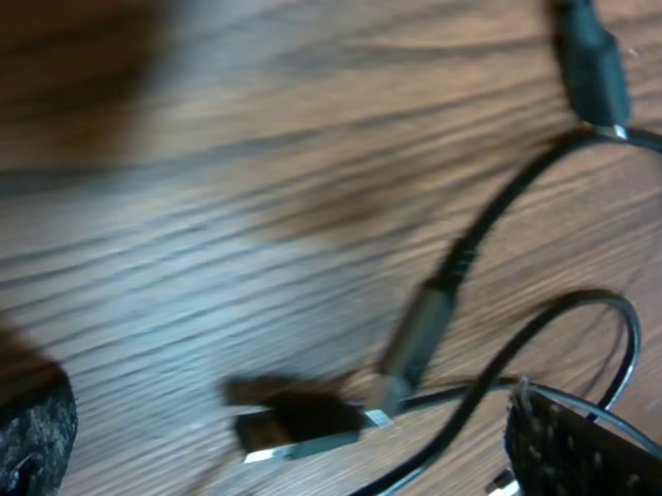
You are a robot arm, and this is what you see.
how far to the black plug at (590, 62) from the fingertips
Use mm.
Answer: 101 mm
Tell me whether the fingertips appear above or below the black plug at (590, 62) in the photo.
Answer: below
